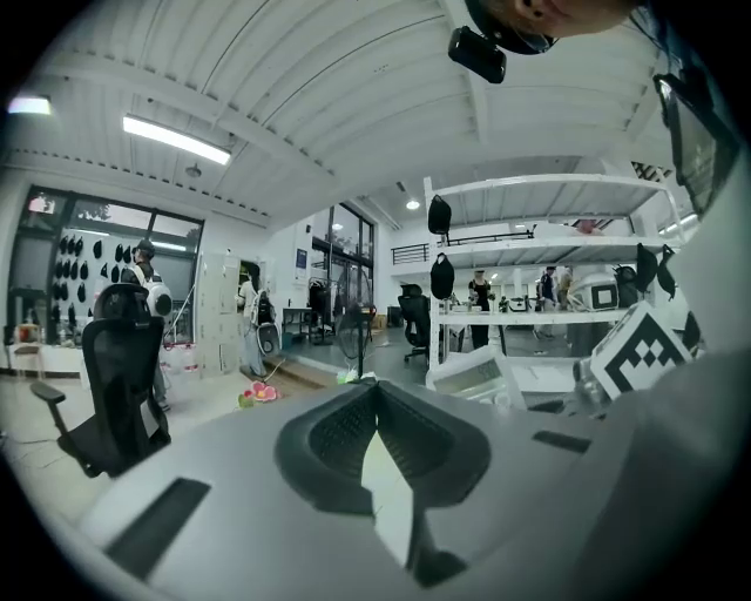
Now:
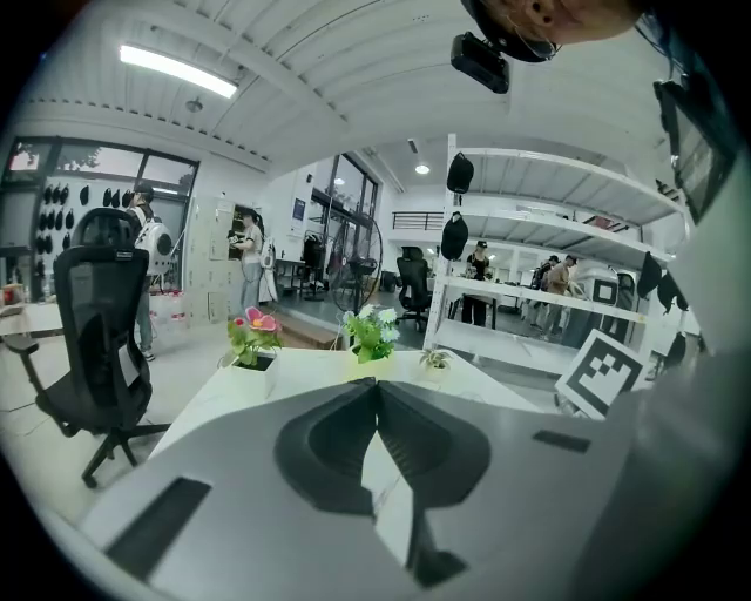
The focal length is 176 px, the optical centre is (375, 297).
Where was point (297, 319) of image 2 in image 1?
[306, 366]
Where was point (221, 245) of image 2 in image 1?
[229, 299]
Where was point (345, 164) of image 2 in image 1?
[341, 211]
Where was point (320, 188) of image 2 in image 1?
[320, 236]
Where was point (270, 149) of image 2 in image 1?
[268, 206]
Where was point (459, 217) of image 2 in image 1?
[444, 258]
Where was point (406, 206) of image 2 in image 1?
[403, 241]
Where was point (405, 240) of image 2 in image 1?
[406, 273]
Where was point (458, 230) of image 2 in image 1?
[444, 271]
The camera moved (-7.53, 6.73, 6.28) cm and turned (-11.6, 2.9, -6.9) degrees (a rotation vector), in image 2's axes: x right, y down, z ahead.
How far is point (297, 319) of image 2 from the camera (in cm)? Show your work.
Same point in image 1: (306, 366)
Lens distortion: small
Without the rotation = (306, 366) rotated by (11.6, -2.9, 6.9) degrees = (294, 320)
Disparity in x = 294 - 297 = -3 px, too small to triangulate
Estimated depth ≈ 242.1 cm
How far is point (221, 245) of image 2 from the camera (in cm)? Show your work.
Same point in image 1: (229, 299)
Lens distortion: too large to triangulate
Estimated depth ≈ 203.6 cm
